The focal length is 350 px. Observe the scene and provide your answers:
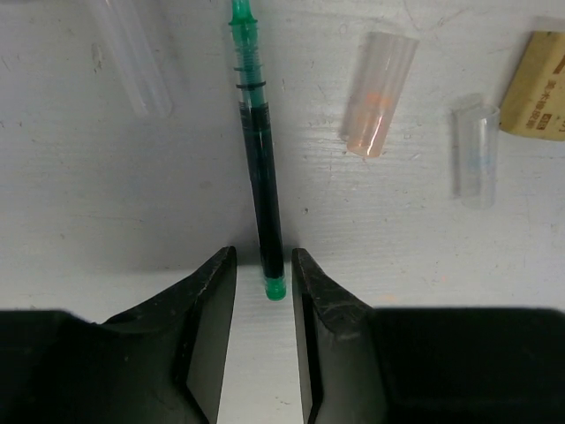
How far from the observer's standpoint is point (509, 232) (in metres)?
0.16

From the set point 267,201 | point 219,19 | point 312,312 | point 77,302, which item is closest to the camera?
point 312,312

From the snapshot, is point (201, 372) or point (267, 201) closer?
point (201, 372)

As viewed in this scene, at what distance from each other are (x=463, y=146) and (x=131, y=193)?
129 millimetres

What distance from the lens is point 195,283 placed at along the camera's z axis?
10.0 cm

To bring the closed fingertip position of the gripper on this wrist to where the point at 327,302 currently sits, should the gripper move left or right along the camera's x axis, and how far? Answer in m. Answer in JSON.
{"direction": "right", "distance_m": 0.018}

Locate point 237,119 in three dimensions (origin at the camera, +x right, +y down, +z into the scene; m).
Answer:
(-0.013, -0.033, 0.121)

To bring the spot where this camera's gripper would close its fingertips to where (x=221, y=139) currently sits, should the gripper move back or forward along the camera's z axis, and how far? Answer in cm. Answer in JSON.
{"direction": "back", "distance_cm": 2.5}

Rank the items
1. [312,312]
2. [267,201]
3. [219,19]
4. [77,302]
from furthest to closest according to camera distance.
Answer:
1. [77,302]
2. [267,201]
3. [219,19]
4. [312,312]

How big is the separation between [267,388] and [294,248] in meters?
0.10

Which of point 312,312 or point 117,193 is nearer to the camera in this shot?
point 312,312

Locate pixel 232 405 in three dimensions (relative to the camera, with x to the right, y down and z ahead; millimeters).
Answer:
(-26, 116, 210)

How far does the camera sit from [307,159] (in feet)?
0.43

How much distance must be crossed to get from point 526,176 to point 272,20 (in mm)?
119

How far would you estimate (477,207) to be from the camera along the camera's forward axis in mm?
148

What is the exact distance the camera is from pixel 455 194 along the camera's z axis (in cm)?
14.4

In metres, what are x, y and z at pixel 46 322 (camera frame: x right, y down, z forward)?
(-0.023, 0.011, 0.034)

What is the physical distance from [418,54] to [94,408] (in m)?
0.13

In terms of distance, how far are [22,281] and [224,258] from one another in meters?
0.10

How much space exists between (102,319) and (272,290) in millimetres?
84

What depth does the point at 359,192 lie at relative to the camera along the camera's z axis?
0.458ft

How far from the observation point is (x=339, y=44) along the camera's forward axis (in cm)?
11.1

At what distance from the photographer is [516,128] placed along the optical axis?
120 millimetres

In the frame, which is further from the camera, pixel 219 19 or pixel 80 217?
pixel 80 217

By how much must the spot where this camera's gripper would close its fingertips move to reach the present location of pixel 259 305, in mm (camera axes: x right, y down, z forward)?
(-3, 27, 18)

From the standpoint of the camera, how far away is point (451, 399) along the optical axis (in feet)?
0.10

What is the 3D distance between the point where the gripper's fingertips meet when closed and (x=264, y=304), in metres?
0.03
